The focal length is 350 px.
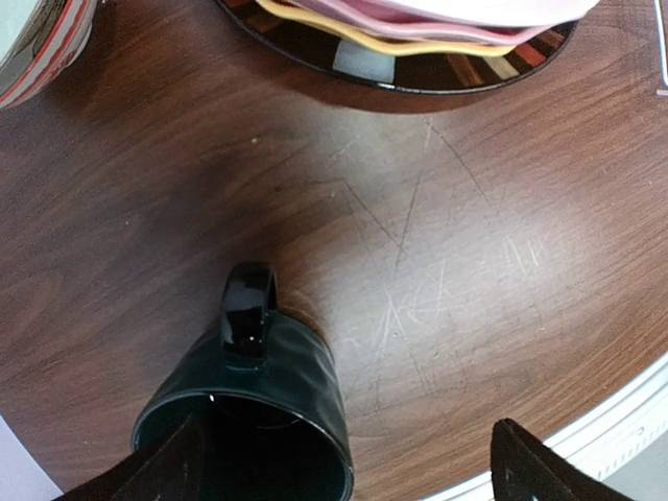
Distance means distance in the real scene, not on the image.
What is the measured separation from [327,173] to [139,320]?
13.8 centimetres

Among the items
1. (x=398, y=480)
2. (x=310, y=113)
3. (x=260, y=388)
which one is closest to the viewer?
(x=260, y=388)

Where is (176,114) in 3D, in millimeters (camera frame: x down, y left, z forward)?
(-77, 87, 159)

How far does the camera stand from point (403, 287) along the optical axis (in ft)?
0.621

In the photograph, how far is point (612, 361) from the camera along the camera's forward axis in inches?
8.61

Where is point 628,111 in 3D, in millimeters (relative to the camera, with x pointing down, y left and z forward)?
(-105, -199, 174)

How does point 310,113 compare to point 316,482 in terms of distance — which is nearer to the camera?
point 316,482

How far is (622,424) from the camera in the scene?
0.785 ft

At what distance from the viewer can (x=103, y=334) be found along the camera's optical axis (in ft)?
0.602

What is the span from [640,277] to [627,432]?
17.4 cm

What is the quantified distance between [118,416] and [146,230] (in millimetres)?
140

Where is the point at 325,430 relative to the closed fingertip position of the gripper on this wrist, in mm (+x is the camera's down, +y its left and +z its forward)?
(4, 7, 16)

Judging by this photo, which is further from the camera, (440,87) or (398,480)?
(398,480)

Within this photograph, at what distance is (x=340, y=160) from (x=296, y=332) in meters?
0.088

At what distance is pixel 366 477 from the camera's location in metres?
0.222

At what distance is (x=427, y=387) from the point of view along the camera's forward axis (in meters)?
0.206

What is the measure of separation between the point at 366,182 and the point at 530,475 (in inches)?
5.76

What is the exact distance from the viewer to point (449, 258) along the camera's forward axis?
0.615 ft

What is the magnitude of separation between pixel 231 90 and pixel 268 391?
14.3 centimetres

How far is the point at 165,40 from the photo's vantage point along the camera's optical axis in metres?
0.148

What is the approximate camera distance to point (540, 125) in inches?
6.82

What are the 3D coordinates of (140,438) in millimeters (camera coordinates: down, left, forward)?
(68, 78, 108)

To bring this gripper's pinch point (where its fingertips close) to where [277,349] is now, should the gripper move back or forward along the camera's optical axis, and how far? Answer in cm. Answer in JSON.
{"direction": "forward", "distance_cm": 4.4}

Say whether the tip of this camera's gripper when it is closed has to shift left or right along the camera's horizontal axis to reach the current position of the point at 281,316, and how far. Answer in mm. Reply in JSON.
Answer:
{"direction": "left", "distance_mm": 33}

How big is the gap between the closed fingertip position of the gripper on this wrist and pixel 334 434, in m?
0.019

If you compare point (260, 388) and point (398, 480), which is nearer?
point (260, 388)

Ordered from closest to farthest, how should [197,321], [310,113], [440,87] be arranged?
[440,87] → [310,113] → [197,321]
